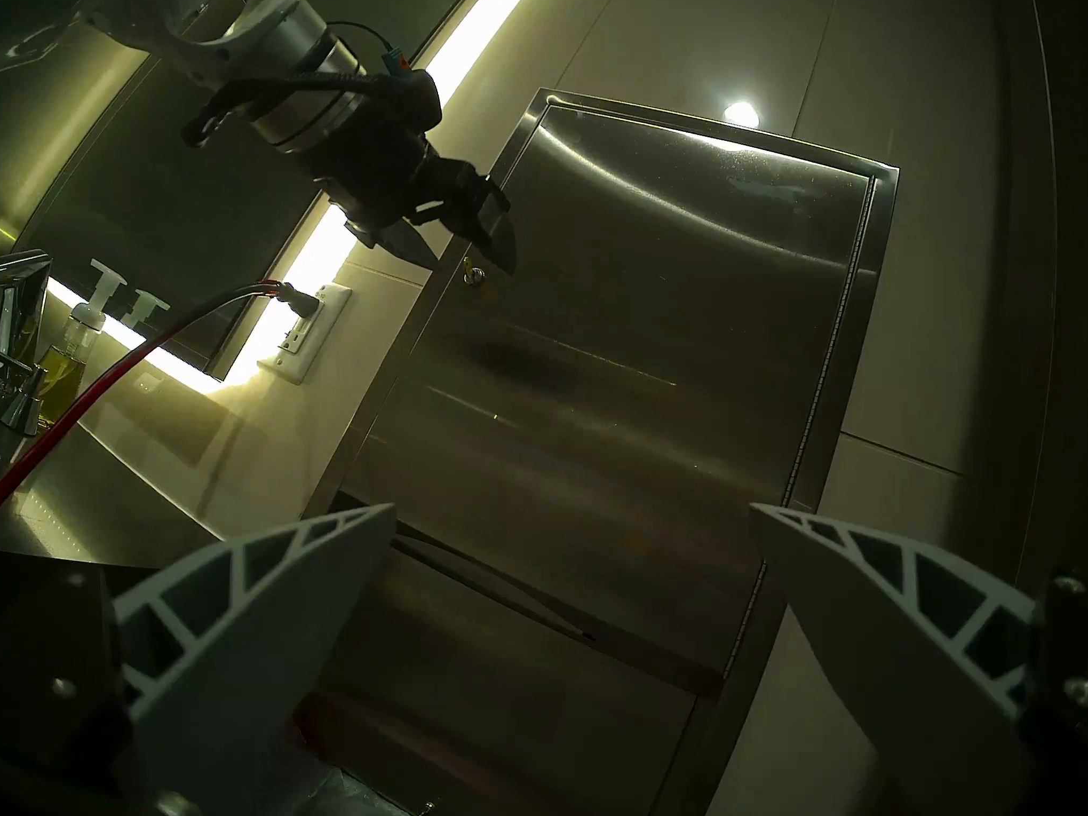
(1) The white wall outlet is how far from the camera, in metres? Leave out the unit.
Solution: 0.557
